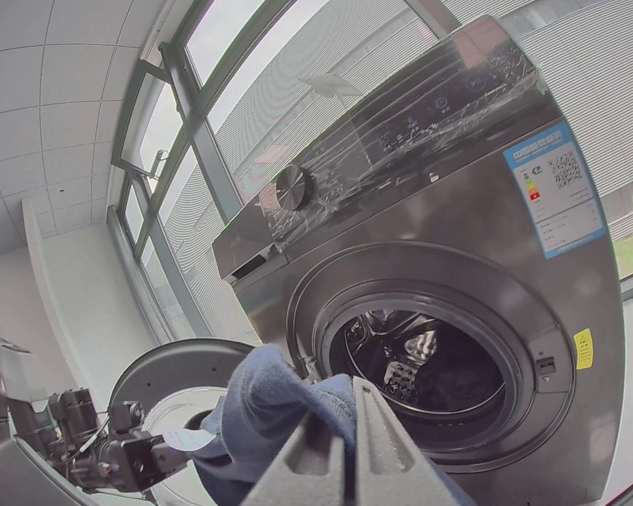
> How far into the scene is the surface at 525,68, counting from the camera?
12.5 centimeters
> What's the distance from my viewpoint to the surface at 285,331?
44.7 centimeters
> please estimate depth for the surface at 539,88
12.6 centimeters
> What distance separates the surface at 294,129 from the camera?
122.1 centimeters
> Quick one: depth of the surface at 432,309?
26.0 centimeters
> How far is the surface at 457,440 from me, looking through this camera?
29.6 centimeters
> Report the depth value at the surface at 401,283.
28.3 centimeters
> Find the real distance, not the image one, between the surface at 294,129 and the surface at 525,68.
124.3 centimeters
